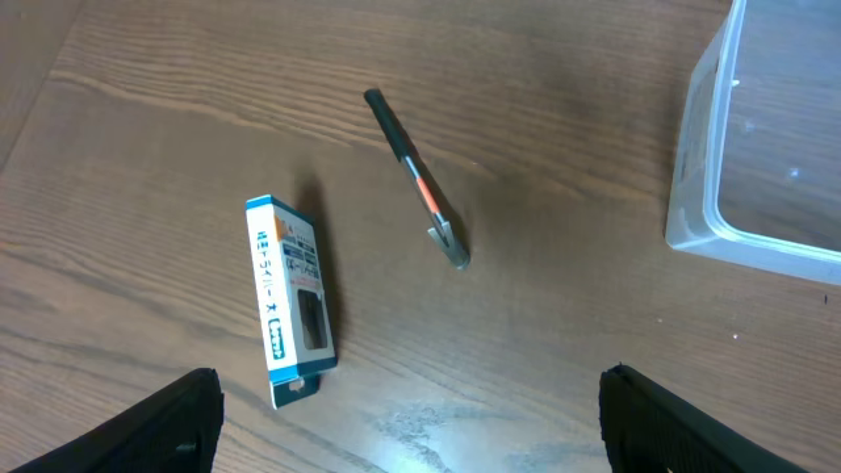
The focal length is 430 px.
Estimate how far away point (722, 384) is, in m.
0.312
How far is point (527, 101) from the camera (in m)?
0.381
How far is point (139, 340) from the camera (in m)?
0.390
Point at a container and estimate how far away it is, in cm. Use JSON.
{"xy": [754, 202], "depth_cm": 33.5}
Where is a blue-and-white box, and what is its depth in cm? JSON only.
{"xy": [281, 234], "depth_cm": 31.2}
